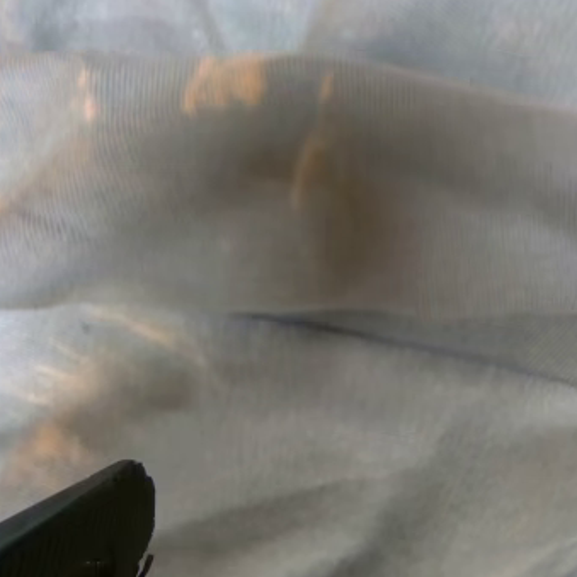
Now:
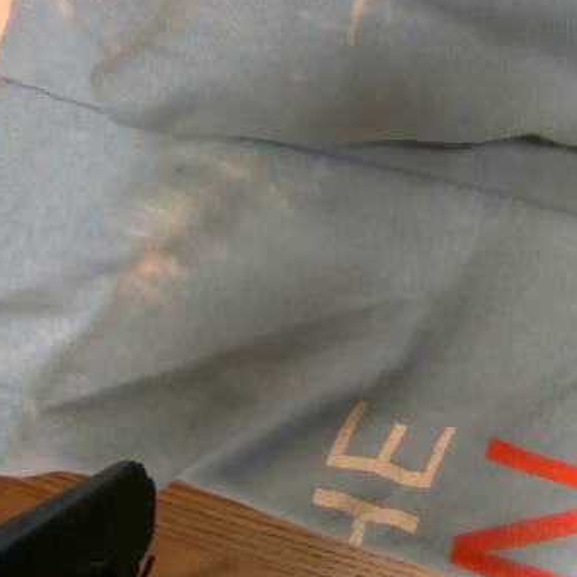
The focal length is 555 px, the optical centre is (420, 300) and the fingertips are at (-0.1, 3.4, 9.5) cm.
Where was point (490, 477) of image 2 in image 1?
out of view
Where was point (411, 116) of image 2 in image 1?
[370, 289]
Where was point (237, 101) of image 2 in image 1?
[145, 275]
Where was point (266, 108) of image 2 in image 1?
[184, 281]
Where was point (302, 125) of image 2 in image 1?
[233, 295]
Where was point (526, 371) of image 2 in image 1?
[514, 562]
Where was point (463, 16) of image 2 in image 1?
[436, 177]
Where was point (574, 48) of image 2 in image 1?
[574, 219]
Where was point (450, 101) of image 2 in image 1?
[419, 272]
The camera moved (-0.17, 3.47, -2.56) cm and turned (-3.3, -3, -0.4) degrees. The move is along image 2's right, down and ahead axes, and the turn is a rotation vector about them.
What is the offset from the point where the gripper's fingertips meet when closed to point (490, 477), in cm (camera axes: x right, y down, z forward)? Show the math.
Match in image 1: out of view, so can't triangulate
Estimated depth ≈ 16.7 cm
Right of the camera = (x - centre x) · depth / focal length = (490 - 420) · 16.7 / 555 = 2.1 cm
Down from the camera = (y - centre y) · depth / focal length = (477 - 300) · 16.7 / 555 = 5.3 cm
From the fingertips = (right, down, depth) - fingertips = (2.1, 5.3, 16.7) - (-0.1, 3.4, 9.5) = (2.2, 1.9, 7.2) cm
Would closing now pinch that exact spot? no
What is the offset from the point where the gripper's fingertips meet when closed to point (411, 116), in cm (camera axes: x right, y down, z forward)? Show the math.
Match in image 1: (370, 289)
Lens distortion: small
With the camera's turn undone = (370, 289) rotated by (3.3, 3, 0.4) degrees = (399, 257)
Disparity in y = 257 - 116 = 141 px
Pixels from centre = 257 - 300 = -43 px
Depth = (focal length · move down - pixels from centre · move ahead) / disparity = (555 · 3.47 - (-43) · (-2.56)) / 141 = (1925.85 - 110.08) / 141 = 1815.77 / 141 = 12.9 cm
Right of the camera = (x - centre x) · depth / focal length = (411 - 420) · 12.9 / 555 = -0.2 cm
Down from the camera = (y - centre y) · depth / focal length = (116 - 300) · 12.9 / 555 = -4.3 cm
From the fingertips = (right, down, depth) - fingertips = (-0.2, -4.3, 12.9) - (-0.1, 3.4, 9.5) = (-0.1, -7.7, 3.4) cm
Would closing now pinch that exact spot? no
